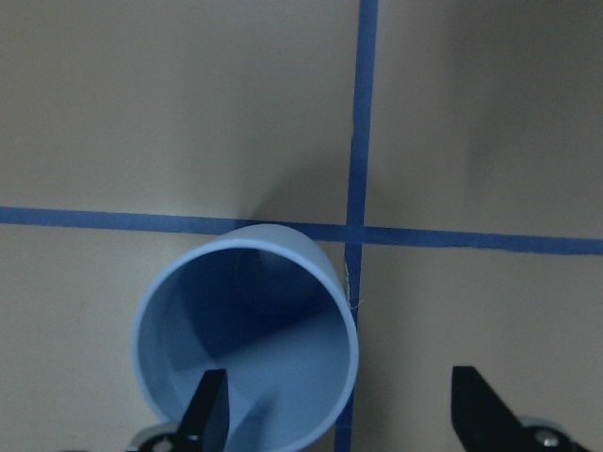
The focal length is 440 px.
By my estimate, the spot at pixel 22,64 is 9.5 inches from the camera.
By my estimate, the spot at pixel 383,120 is 9.4 inches from the camera.
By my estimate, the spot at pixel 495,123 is 9.4 inches from the camera.
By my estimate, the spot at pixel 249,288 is 9.8 inches from the camera.
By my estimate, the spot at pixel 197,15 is 9.2 inches from the camera.
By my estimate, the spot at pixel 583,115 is 9.3 inches from the camera.
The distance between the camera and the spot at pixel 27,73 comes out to 9.5 inches.
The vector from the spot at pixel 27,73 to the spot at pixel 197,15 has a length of 3.9 inches.
